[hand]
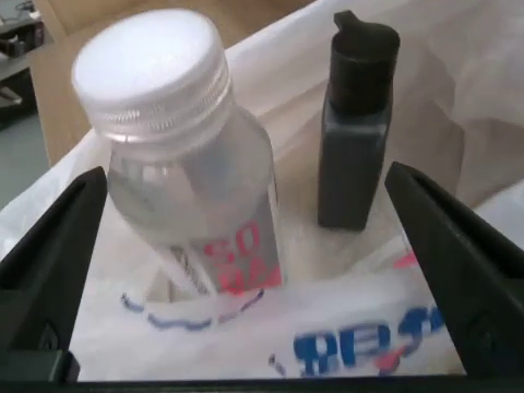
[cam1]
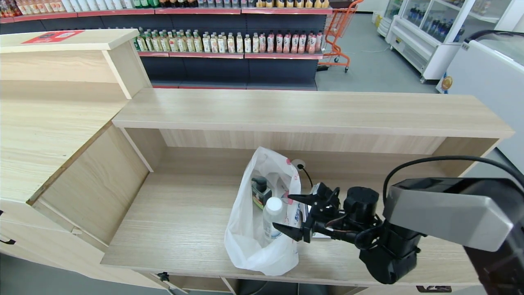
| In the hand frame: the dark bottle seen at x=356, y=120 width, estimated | 1.3 inches |
